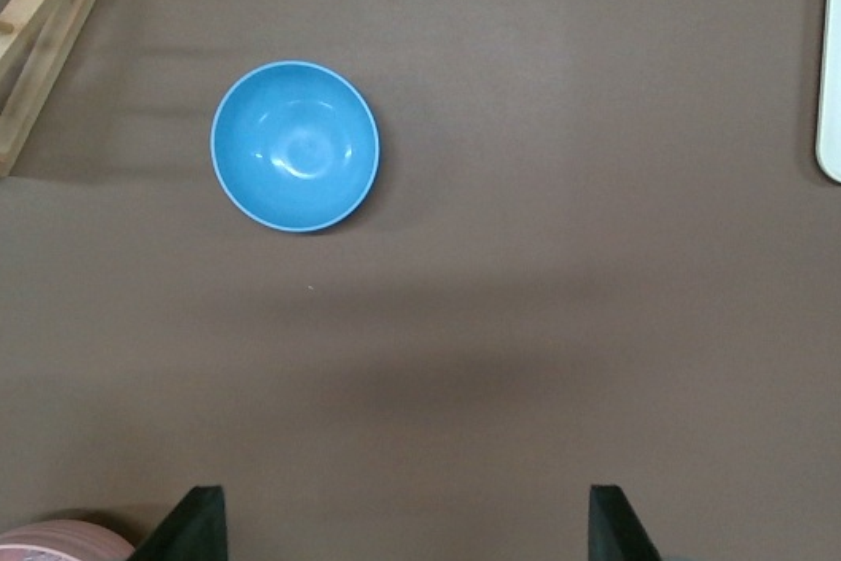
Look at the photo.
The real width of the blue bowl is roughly 5 inches.
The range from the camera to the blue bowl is 21 inches.
